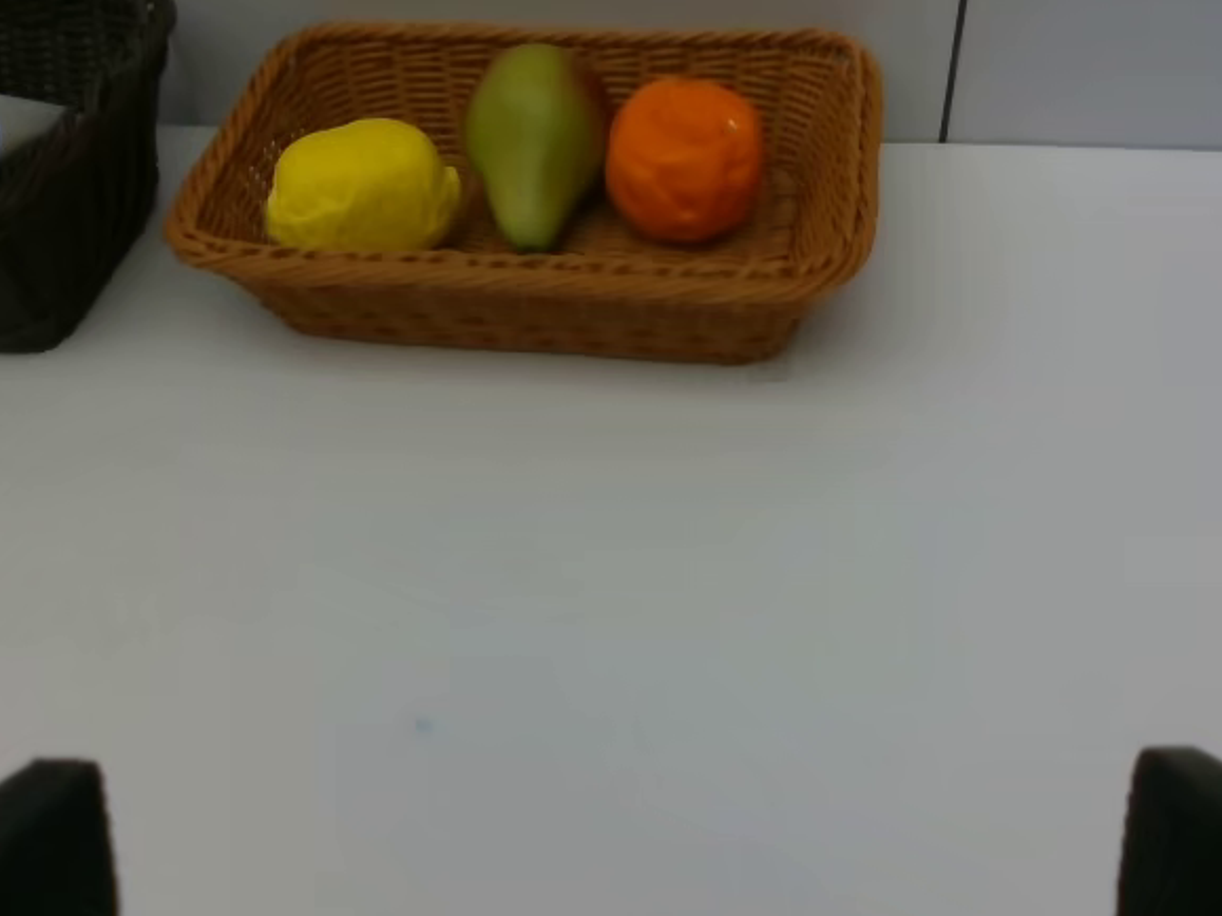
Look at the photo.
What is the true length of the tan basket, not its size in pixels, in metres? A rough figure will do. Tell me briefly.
Probably 0.30m.
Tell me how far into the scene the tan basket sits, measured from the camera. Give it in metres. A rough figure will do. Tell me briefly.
0.53m, roughly.
